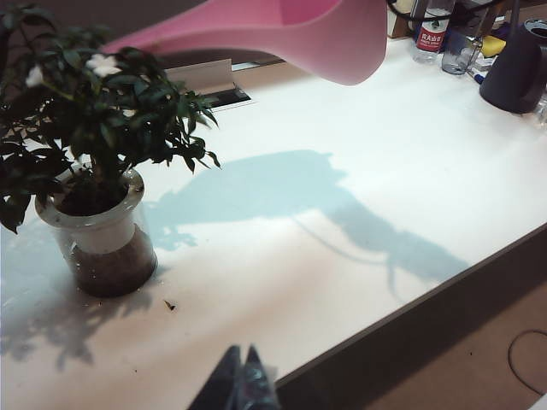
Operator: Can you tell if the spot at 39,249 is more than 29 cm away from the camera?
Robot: yes
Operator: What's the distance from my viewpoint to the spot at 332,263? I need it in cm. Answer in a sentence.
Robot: In this image, the depth of the spot at 332,263 is roughly 55.9 cm.
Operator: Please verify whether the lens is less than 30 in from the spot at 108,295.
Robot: yes
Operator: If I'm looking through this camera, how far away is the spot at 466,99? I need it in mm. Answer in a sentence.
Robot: The camera is separated from the spot at 466,99 by 960 mm.
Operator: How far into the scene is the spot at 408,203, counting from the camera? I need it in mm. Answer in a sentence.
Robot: Along the camera's viewing axis, the spot at 408,203 is 665 mm out.
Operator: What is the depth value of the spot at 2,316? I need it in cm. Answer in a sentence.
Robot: The range from the camera to the spot at 2,316 is 46.5 cm.
